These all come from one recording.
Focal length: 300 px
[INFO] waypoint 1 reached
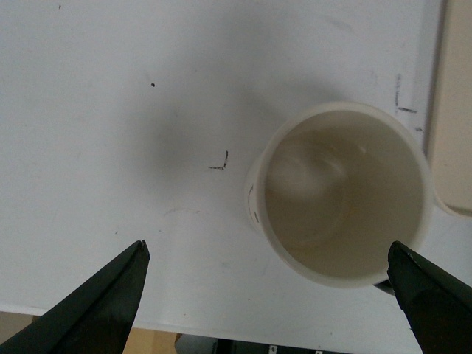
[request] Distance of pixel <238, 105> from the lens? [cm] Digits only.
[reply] 22.9
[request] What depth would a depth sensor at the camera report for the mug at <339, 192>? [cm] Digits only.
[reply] 23.2
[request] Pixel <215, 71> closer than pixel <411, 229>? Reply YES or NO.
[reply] NO
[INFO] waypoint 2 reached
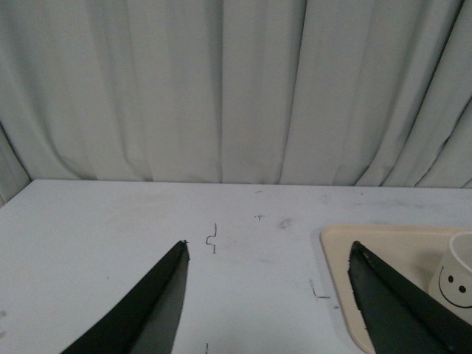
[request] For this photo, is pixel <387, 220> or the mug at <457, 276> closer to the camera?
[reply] mug at <457, 276>
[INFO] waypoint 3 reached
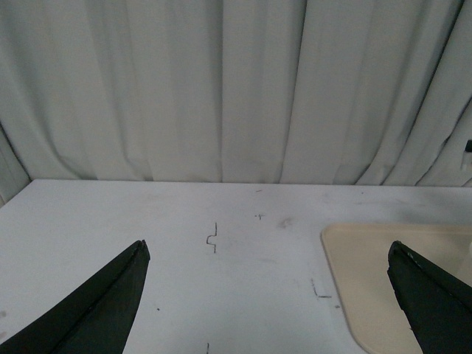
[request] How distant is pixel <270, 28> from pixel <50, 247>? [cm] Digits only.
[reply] 46.9
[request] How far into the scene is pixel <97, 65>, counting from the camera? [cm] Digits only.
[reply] 45.9
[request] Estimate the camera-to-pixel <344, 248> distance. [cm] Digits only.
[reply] 45.3
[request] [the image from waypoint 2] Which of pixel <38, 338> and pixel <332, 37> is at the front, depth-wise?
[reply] pixel <38, 338>
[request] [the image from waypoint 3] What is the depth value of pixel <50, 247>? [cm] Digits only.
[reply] 45.5
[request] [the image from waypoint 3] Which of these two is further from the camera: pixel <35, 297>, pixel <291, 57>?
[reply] pixel <291, 57>
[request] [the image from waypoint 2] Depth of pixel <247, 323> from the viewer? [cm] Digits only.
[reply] 34.7
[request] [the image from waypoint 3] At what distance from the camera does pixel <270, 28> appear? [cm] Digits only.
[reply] 42.3
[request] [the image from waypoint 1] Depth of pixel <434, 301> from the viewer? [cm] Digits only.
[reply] 7.9
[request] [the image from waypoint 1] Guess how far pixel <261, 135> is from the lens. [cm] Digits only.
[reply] 22.9
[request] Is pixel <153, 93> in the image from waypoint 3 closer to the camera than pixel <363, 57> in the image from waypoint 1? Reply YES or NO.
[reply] NO
